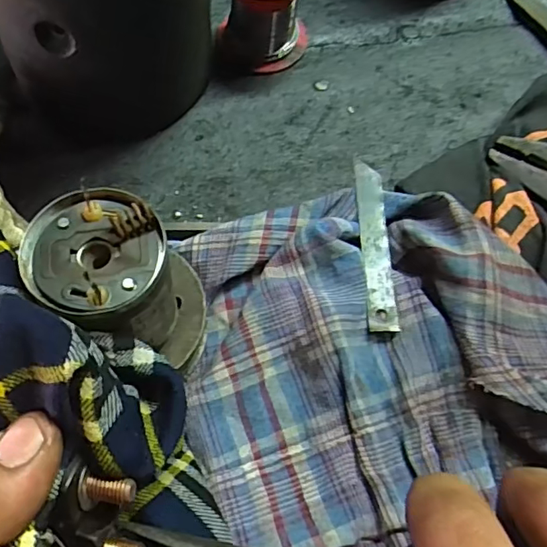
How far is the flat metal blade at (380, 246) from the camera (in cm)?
24.6
